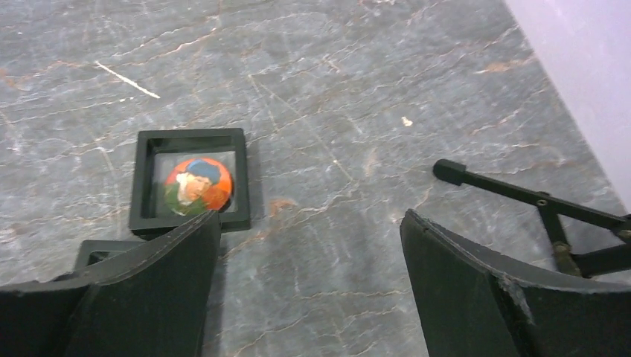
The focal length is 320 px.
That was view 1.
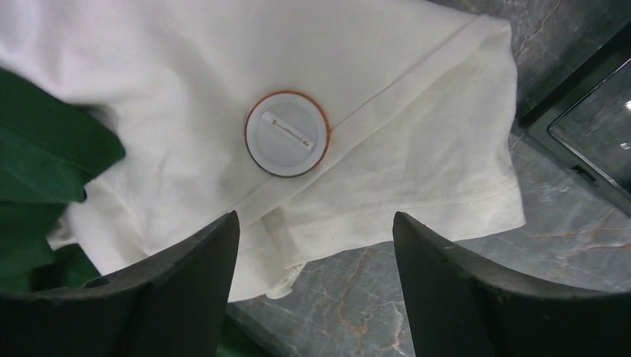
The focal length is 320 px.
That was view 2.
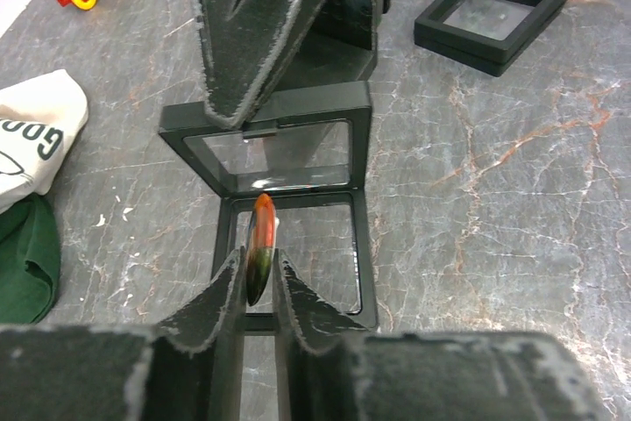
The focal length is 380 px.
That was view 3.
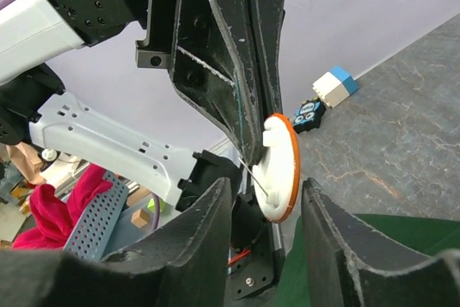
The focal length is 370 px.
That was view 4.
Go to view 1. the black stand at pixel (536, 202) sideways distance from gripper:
14 cm to the right
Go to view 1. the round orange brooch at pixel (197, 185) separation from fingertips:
10 cm
